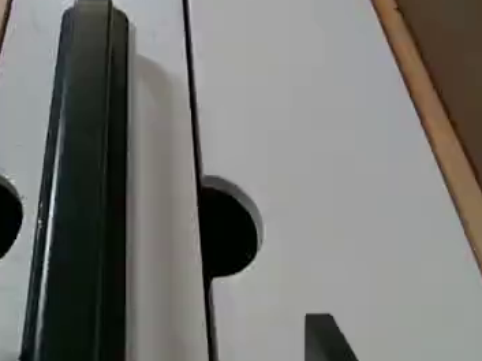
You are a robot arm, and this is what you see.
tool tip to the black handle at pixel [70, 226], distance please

1.5 inches

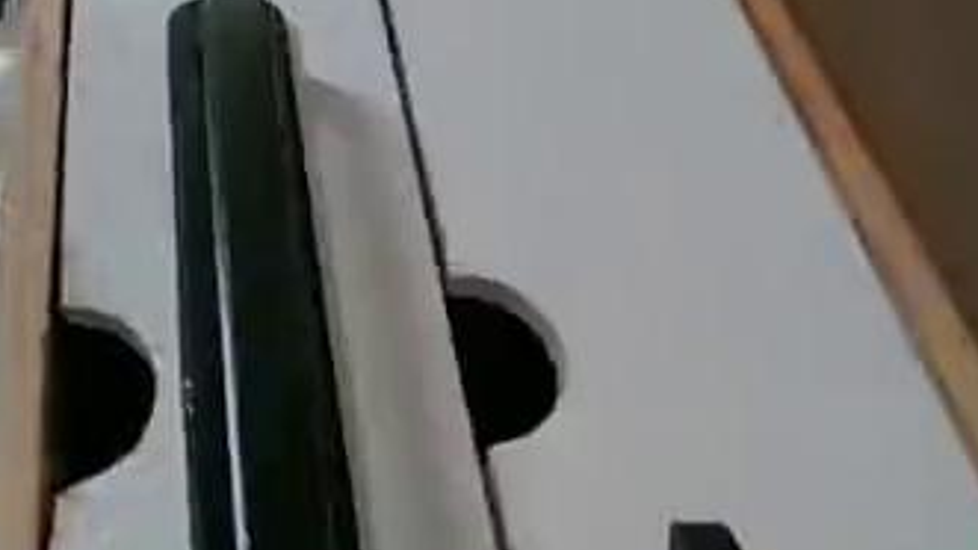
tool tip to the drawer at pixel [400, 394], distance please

2.9 inches

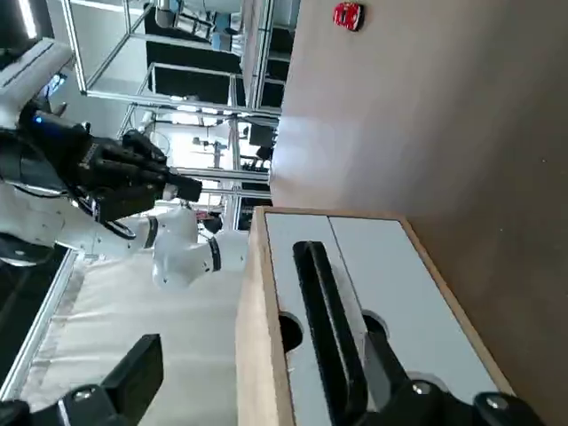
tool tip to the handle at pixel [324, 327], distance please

5.9 inches

